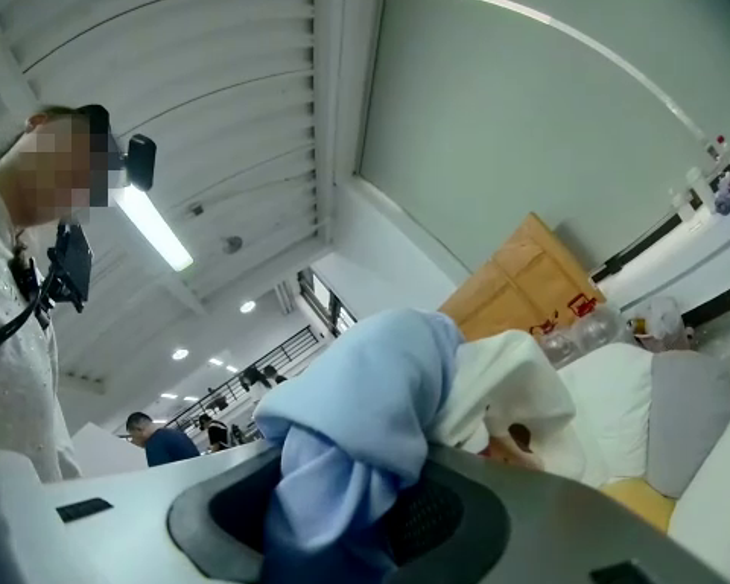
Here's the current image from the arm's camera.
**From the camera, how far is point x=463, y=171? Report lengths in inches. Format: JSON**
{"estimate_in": 62.8}

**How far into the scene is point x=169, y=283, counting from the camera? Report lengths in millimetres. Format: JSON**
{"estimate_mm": 1818}

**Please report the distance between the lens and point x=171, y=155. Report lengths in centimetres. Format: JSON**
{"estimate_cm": 128.3}

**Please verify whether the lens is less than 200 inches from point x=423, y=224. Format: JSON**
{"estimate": true}

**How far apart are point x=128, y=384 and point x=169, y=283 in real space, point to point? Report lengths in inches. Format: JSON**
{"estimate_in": 80.8}

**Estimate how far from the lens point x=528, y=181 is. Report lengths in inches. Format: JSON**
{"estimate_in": 50.0}

